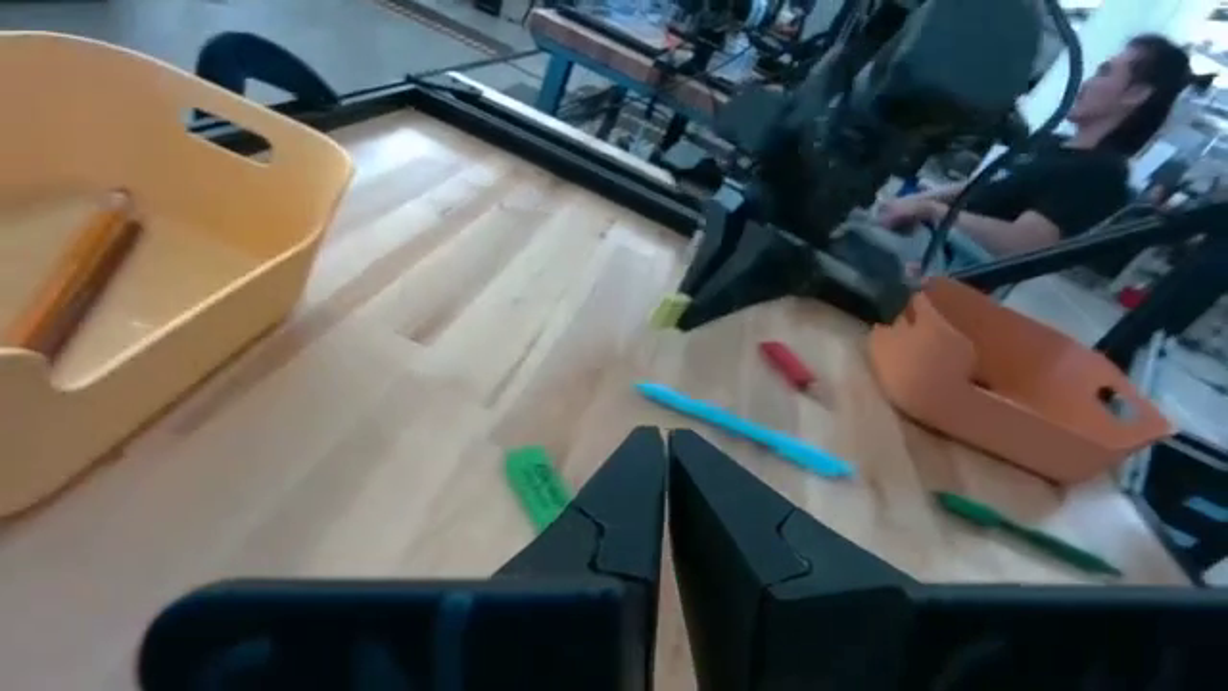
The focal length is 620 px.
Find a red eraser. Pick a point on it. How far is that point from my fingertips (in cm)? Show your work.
Where the fingertips would meet: at (675, 459), depth ≈ 11.0 cm
Red eraser: at (781, 357), depth ≈ 46.1 cm
Ahead = object depth − fingertip depth = 46.1 − 11.0 = 35.1 cm
Right of the fingertips ≈ 11.1 cm
Down from the fingertips ≈ -1.4 cm
Straight-line distance = √(ahead² + right² + down²) = √(35.1² + 11.1² + (-1.4)²) = 36.8 cm
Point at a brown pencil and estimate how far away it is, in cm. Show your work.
Position in the image: (41, 333)
Opposite edges: (58, 263), (100, 293)
Span in the image = √((100 − 58)² + (293 − 263)²) = 52 px
Real span ≈ 2.1 cm
Distance from the camera = focal length × real span ÷ span in the image = 620 × 2.1 ÷ 52 = 25.0 cm
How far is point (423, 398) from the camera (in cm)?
29.2
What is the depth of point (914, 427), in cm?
46.6
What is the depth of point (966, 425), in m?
0.461
